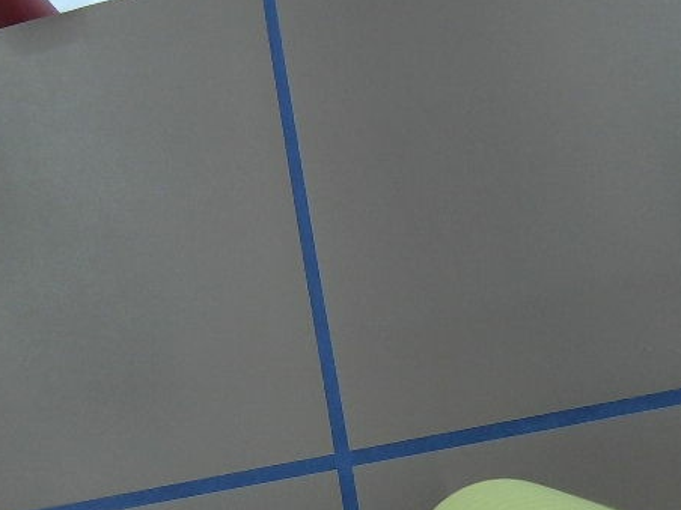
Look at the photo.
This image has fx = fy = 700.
Prompt: how far away is point (294, 65) from the camera in this shot
(a) 83.1 centimeters
(b) 54.6 centimeters
Response: (b)

Prompt: Point (294, 340) — depth?
(a) 19.2 centimeters
(b) 48.1 centimeters
(c) 30.4 centimeters
Response: (b)

Prompt: Taking depth into account, what's the distance between point (354, 292) and point (29, 331)?
(a) 24.0 centimeters
(b) 12.3 centimeters
(c) 6.3 centimeters
(d) 47.0 centimeters
Response: (a)

Prompt: How far back from the lens is point (201, 479)?
(a) 30.8 centimeters
(b) 69.6 centimeters
(c) 20.5 centimeters
(d) 46.3 centimeters
Response: (d)

Prompt: Tell me if point (508, 238) is beyond 31 centimeters from the camera.
(a) No
(b) Yes
Response: (b)

